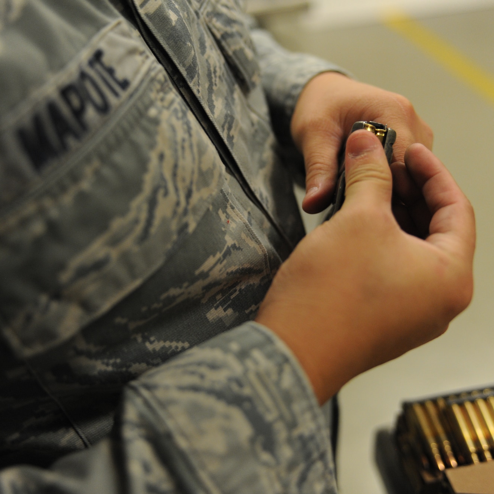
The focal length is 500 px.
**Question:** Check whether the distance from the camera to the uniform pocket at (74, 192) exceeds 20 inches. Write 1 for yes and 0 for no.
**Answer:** 0

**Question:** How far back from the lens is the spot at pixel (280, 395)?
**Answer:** 9.7 inches

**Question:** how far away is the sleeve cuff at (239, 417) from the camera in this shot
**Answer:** 9.4 inches

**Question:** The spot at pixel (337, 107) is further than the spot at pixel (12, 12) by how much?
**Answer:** 7.3 inches

